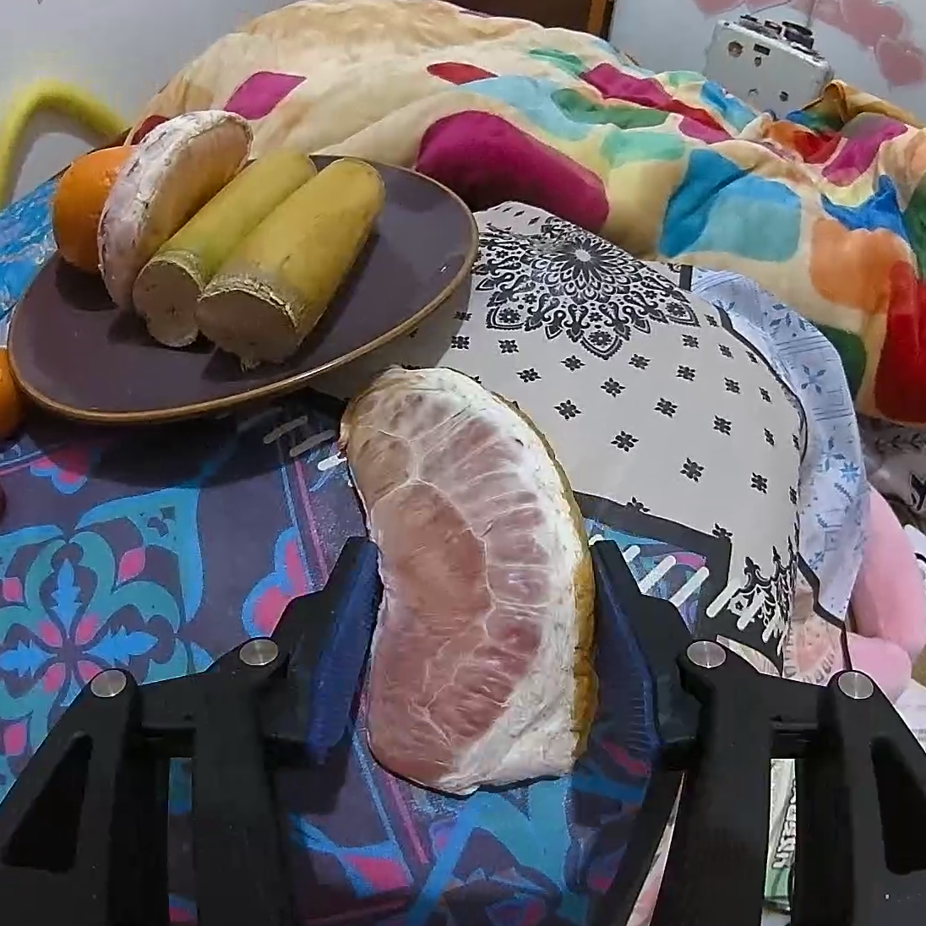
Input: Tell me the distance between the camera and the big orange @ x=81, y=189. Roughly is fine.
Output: approximately 14 cm
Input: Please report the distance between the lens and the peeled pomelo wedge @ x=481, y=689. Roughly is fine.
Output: approximately 9 cm
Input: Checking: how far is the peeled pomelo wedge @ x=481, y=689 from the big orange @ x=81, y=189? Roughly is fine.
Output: approximately 22 cm
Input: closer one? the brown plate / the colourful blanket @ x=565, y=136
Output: the brown plate
